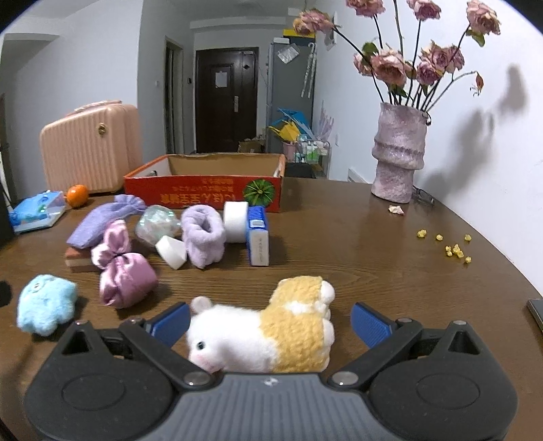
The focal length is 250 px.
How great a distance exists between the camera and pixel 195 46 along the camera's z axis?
3459 millimetres

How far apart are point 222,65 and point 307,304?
195.83 inches

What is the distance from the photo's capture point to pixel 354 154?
144.1cm

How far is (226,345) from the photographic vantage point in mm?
172

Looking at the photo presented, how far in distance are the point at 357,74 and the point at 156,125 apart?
8.612 feet

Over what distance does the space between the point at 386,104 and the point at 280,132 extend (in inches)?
90.99

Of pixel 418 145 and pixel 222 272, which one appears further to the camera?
pixel 418 145

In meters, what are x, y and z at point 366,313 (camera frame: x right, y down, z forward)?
(0.048, 0.035, 0.119)

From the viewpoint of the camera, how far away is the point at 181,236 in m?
0.34

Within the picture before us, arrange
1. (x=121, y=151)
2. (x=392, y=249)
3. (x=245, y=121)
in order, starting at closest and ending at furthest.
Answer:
(x=392, y=249)
(x=121, y=151)
(x=245, y=121)

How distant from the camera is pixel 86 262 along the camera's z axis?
28.3cm

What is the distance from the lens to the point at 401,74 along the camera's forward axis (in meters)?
0.32

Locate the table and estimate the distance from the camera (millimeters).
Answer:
(356, 244), 386 millimeters

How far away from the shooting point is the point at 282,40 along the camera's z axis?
2.24 metres

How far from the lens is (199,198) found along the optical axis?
1.517 feet

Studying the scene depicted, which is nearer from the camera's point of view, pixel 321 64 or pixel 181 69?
pixel 321 64

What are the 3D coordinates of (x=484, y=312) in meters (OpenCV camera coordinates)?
(0.291, 0.092, 0.245)

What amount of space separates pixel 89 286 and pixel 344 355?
318 mm
